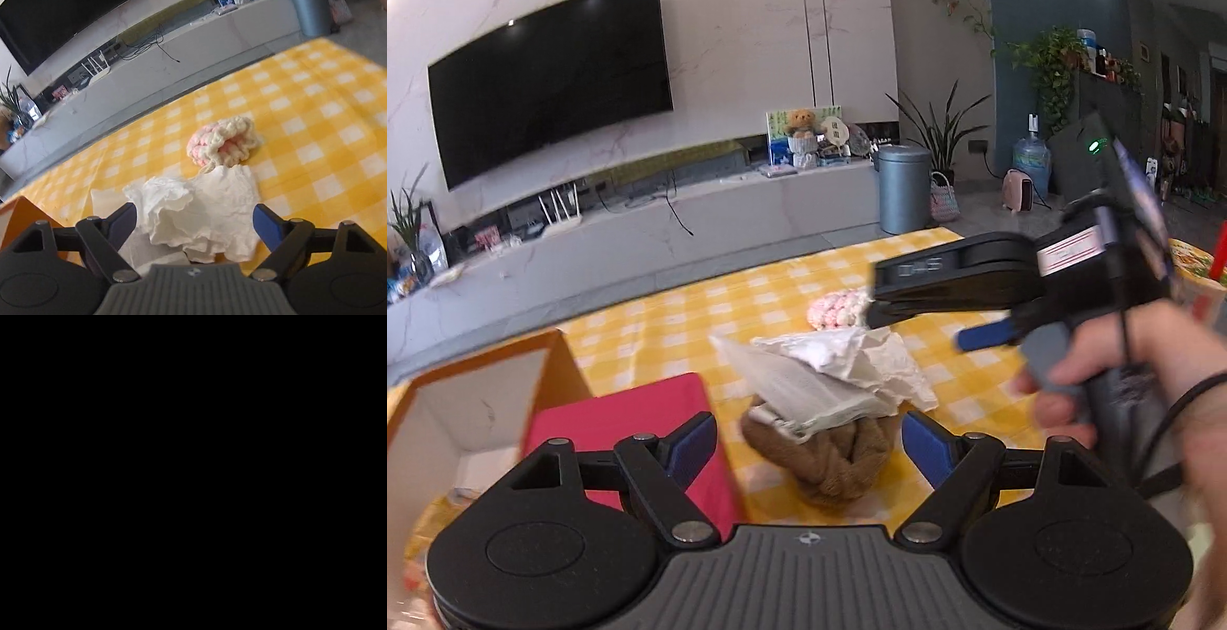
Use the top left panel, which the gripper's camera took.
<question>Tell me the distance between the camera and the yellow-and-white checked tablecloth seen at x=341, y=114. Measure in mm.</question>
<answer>272 mm</answer>
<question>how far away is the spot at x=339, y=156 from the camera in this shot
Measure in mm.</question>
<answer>237 mm</answer>
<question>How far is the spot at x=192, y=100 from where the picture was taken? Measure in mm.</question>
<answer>469 mm</answer>
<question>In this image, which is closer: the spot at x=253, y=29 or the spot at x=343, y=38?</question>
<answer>The spot at x=343, y=38</answer>
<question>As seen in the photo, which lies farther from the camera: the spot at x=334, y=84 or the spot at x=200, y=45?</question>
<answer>The spot at x=200, y=45</answer>
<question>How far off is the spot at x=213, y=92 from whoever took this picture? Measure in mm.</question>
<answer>454 mm</answer>
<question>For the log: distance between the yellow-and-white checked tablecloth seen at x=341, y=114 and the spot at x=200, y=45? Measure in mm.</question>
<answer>1362 mm</answer>
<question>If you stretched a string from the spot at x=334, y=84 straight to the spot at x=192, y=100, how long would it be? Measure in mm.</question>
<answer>274 mm</answer>
